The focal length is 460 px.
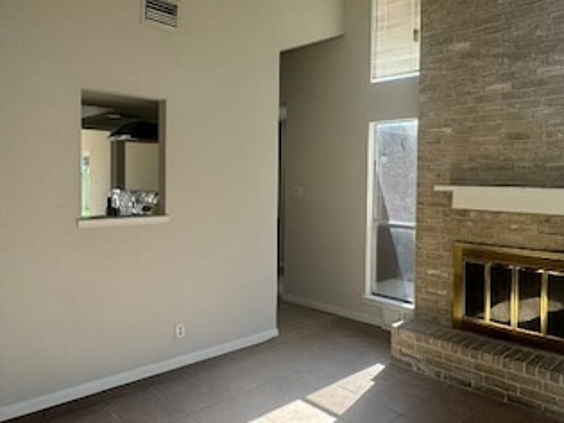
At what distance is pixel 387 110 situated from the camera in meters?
4.79

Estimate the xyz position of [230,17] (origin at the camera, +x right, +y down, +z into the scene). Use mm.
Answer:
(-427, -1748, 4159)

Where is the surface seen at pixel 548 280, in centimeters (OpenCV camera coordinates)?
(212, 54, 340)

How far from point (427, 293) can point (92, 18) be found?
142 inches

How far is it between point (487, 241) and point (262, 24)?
2898 mm

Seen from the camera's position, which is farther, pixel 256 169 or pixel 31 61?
pixel 256 169

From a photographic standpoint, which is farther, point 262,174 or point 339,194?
point 339,194

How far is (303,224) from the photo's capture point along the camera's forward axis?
5.89m

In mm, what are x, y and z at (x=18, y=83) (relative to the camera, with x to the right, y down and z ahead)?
(-1657, -838, 3212)

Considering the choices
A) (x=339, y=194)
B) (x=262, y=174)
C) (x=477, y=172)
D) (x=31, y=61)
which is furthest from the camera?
(x=339, y=194)

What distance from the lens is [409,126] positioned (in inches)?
185

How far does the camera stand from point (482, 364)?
3.47 m

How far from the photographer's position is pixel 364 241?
5.14m

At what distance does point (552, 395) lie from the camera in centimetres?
308

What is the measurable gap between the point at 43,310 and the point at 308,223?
3.13m

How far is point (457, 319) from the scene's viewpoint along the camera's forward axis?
158 inches

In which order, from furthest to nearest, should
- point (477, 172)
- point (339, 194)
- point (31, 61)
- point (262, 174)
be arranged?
point (339, 194)
point (262, 174)
point (477, 172)
point (31, 61)

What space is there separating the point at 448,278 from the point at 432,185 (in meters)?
0.89

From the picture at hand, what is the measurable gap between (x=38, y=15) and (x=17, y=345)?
2177 mm

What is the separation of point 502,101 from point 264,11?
237 cm

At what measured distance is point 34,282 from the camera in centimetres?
337

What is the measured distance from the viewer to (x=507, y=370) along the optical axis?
10.9 feet

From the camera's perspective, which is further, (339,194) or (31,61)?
(339,194)
